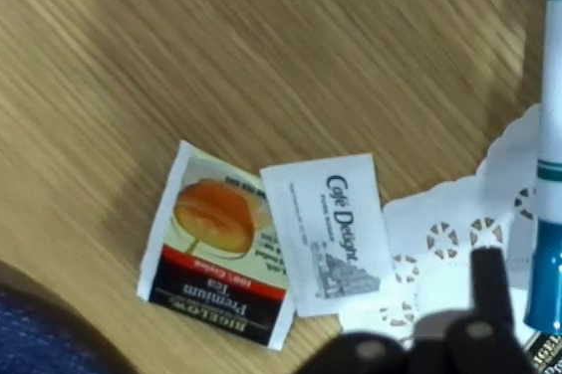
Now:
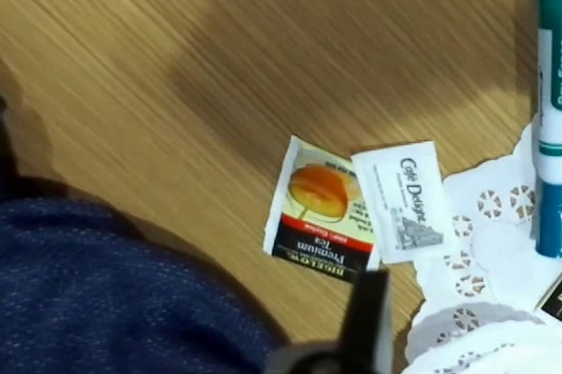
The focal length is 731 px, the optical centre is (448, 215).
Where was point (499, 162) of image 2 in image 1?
[457, 185]
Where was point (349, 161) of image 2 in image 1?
[257, 177]
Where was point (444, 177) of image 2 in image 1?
[384, 203]
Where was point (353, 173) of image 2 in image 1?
[262, 193]
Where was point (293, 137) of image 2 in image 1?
[183, 143]
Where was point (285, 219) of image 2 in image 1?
[168, 253]
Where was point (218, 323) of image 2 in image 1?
out of view
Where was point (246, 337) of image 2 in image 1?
out of view
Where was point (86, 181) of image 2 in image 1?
out of view
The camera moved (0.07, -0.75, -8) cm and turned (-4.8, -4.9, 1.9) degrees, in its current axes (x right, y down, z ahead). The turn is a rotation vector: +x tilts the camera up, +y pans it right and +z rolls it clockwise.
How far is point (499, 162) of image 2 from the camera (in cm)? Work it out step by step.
In image 1: (457, 185)
Lens distortion: small
Corrected for the turn = (457, 185) rotated by (4.8, 4.9, -1.9) degrees = (518, 122)
Disparity in y = 122 - 162 = -40 px
Pixels from centre = 122 - 215 = -93 px
Depth = (focal length × move down - pixels from centre × move ahead) / disparity = (731 × (-0.75) - (-93) × (-8)) / (-40) = (-548.25 - 744) / (-40) = -1292.25 / (-40) = 32.3 cm
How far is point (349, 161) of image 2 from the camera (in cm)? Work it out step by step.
In image 1: (257, 177)
Lens distortion: small
Corrected for the turn = (257, 177) rotated by (4.8, 4.9, -1.9) degrees = (319, 122)
Disparity in y = 122 - 161 = -39 px
Pixels from centre = 122 - 215 = -93 px
Depth = (focal length × move down - pixels from centre × move ahead) / disparity = (731 × (-0.75) - (-93) × (-8)) / (-39) = (-548.25 - 744) / (-39) = -1292.25 / (-39) = 33.1 cm
